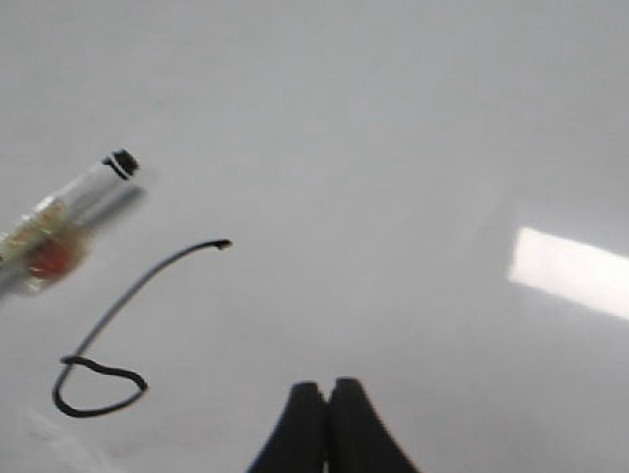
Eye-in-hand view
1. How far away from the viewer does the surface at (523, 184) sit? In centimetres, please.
30.0 cm.
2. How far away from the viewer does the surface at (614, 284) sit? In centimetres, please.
26.9 cm.
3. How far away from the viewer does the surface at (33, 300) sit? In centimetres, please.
35.8 cm.
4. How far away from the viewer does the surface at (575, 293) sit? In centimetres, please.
27.2 cm.
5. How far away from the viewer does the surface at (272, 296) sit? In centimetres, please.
31.6 cm.
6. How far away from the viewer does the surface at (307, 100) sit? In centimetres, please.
36.2 cm.
